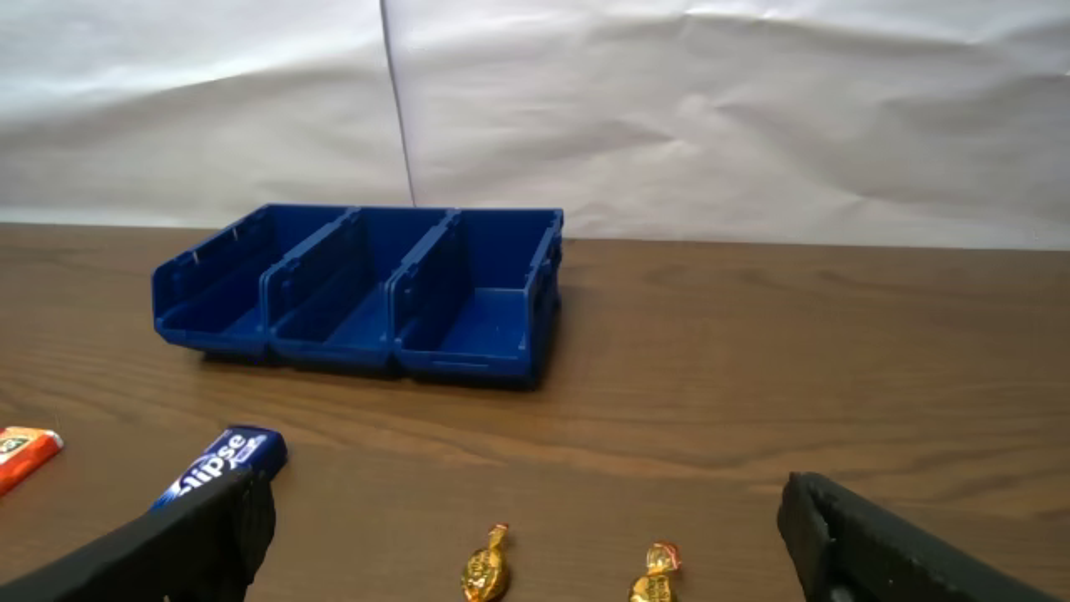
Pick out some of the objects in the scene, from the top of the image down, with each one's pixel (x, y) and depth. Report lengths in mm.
1. blue plastic bin: [478, 298]; 504 mm
2. blue plastic bin: [206, 298]; 450 mm
3. blue plastic bin: [328, 301]; 458 mm

